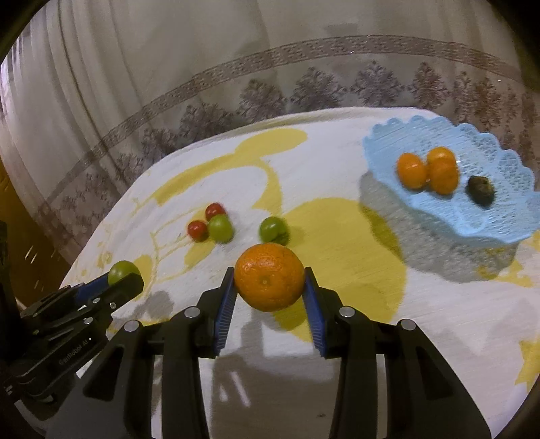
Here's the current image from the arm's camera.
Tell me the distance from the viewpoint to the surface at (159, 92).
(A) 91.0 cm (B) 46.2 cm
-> (B)
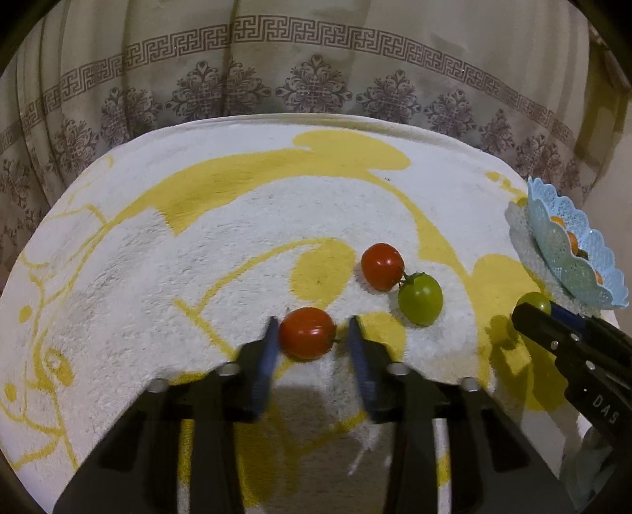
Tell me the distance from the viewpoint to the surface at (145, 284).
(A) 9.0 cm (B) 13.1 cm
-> (B)
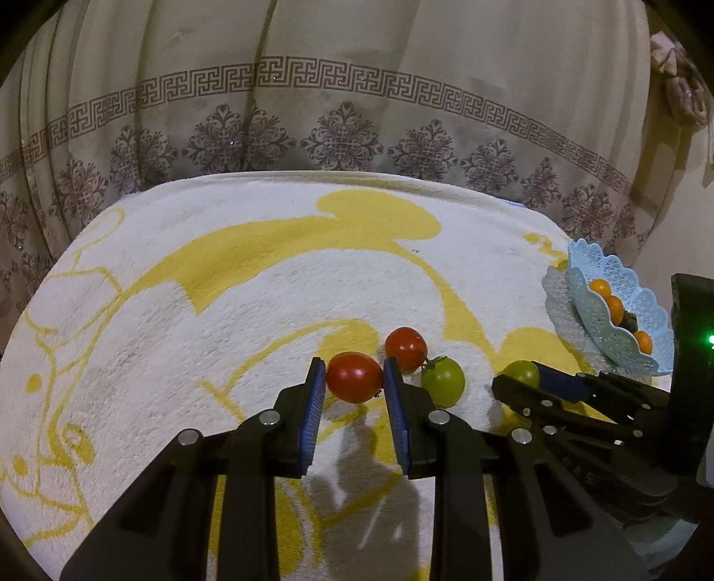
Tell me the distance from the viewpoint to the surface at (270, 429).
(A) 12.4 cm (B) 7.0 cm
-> (B)
